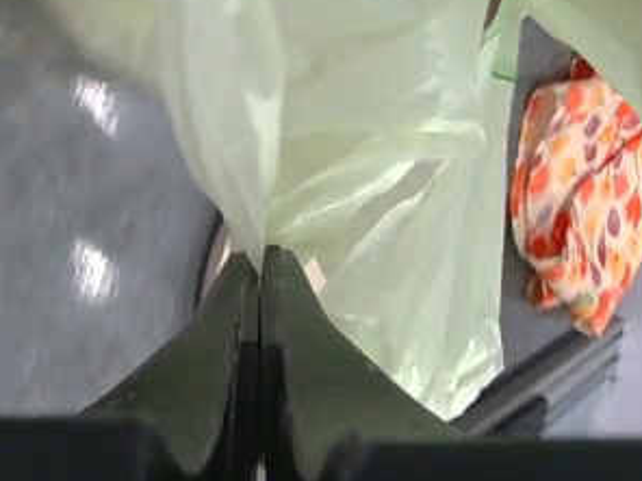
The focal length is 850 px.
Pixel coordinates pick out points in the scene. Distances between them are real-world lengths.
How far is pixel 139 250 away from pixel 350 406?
1.042 ft

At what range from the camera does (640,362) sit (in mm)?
1005

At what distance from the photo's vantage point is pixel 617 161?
78.7 centimetres

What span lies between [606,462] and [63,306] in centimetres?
35.4

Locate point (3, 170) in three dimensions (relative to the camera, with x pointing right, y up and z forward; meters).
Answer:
(-0.124, 0.027, 0.324)

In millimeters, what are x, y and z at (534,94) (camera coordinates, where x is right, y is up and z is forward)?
(164, 114, 658)

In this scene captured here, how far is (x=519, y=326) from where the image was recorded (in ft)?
2.523

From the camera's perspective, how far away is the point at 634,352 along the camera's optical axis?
1.008 metres

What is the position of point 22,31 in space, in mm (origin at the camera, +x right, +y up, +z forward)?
(-114, 80, 312)

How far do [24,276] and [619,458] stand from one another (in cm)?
33.8

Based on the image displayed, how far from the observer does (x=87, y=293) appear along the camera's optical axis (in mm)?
374

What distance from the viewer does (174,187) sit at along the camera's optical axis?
0.397 m

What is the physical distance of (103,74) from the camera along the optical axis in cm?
34.7

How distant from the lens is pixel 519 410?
0.806 m

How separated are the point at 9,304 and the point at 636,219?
658mm

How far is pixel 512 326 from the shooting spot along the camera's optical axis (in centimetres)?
76.0
